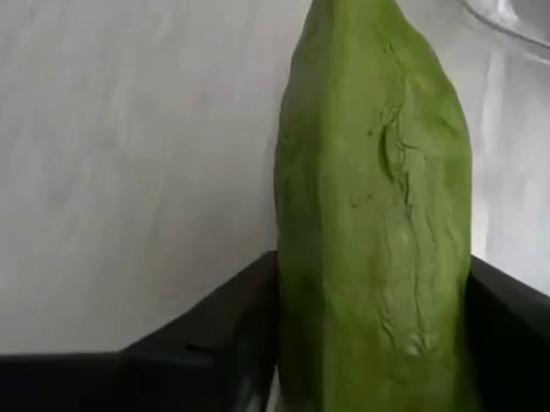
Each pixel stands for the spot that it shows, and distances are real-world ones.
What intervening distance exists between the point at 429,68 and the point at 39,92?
0.155 metres

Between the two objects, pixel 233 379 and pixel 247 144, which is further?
pixel 247 144

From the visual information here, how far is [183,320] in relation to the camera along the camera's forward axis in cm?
7.2

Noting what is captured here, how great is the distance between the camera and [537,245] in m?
0.134

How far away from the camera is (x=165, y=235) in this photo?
0.151 metres

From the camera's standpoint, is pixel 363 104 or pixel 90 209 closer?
pixel 363 104

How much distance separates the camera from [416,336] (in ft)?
0.246

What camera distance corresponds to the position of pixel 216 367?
63 millimetres

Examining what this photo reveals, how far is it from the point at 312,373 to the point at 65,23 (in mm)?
176

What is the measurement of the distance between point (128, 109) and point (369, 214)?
122mm

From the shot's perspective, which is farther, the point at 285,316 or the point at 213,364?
the point at 285,316

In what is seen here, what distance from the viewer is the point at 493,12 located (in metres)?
0.157

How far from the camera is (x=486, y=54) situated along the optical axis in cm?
15.3

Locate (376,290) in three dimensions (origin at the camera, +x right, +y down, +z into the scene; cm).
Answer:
(1.9, 1.6, 7.6)

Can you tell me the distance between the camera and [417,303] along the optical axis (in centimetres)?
7.6

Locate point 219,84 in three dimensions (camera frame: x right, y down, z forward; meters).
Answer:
(-0.021, -0.048, 0.163)

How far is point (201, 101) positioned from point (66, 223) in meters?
0.066
